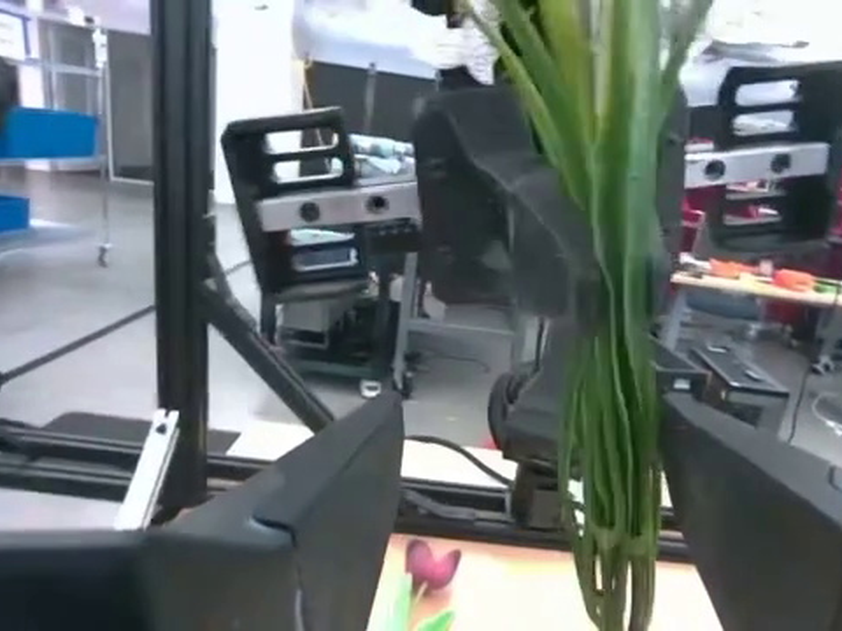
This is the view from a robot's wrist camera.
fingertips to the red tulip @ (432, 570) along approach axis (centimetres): 28.8
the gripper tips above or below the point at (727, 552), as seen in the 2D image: above
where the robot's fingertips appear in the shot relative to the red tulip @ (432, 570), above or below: above
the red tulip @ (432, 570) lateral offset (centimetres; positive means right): -5.0
